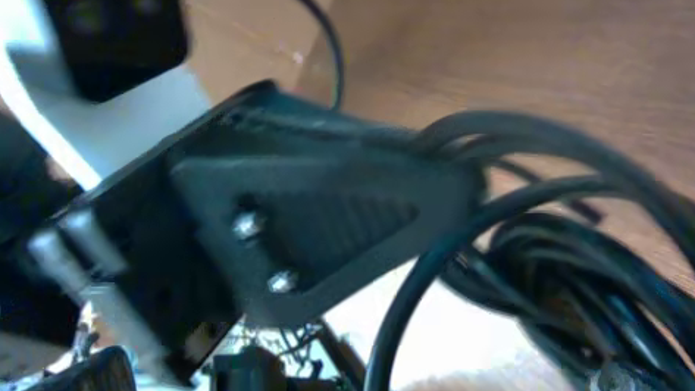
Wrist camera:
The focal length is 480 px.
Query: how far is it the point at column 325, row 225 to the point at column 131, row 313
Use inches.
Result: about 2.2 in
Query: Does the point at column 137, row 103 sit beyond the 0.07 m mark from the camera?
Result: yes
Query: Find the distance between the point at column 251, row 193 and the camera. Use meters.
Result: about 0.130 m
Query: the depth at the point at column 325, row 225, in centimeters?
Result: about 13.2 cm
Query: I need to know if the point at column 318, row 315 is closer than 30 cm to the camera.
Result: yes
